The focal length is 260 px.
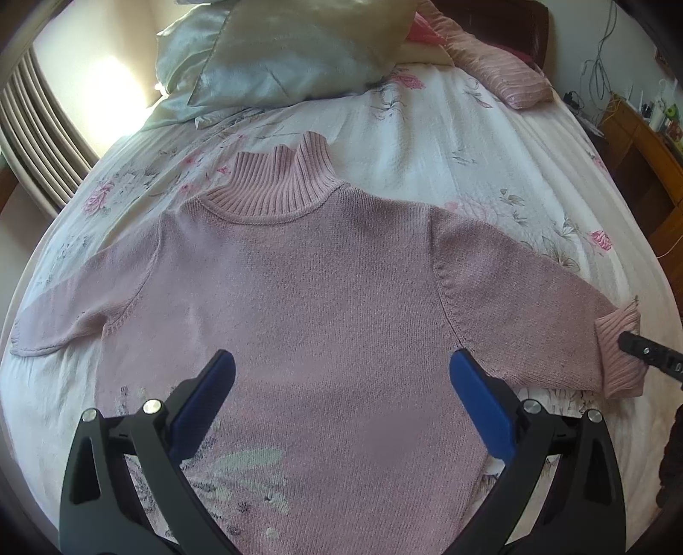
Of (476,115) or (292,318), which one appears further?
(476,115)

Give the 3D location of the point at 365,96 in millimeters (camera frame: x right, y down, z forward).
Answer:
(45, -368, 431)

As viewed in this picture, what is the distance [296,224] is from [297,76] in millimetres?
380

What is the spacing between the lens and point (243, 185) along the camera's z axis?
0.323 meters

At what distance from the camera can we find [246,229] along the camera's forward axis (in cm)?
26.1

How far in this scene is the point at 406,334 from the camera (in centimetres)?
21.7

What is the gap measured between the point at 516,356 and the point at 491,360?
28mm

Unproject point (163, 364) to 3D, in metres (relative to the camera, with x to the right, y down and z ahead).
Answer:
(-0.186, 0.087, 0.215)

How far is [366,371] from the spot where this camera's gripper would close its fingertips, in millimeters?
86

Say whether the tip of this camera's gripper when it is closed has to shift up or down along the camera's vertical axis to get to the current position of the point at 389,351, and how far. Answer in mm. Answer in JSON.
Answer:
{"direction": "down", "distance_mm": 24}

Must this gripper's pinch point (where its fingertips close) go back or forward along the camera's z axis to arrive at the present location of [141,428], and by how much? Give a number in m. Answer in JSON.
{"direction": "back", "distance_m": 0.078}

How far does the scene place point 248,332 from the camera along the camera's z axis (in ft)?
0.748

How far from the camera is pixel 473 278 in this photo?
0.756ft

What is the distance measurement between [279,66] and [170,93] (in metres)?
0.420

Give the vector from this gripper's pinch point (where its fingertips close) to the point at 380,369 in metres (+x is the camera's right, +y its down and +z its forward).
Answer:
(0.031, 0.038, 0.074)

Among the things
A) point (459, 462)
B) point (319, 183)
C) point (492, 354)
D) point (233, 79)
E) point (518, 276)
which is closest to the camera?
point (459, 462)

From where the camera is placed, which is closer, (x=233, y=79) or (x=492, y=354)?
(x=492, y=354)

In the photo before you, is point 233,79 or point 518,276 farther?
point 233,79

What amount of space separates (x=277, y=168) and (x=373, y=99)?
267 millimetres

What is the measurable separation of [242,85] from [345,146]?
0.996 ft

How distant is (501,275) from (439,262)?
0.226 feet

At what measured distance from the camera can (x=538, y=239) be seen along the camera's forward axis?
0.834 feet

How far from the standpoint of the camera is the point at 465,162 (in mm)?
342

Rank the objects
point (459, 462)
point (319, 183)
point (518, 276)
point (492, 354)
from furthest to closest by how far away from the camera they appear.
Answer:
point (319, 183) > point (518, 276) > point (492, 354) > point (459, 462)

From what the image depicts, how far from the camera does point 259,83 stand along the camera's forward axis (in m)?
0.406

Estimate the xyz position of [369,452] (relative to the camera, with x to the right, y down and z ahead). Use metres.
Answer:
(0.021, 0.135, 0.174)

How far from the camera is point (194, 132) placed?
18.87 inches
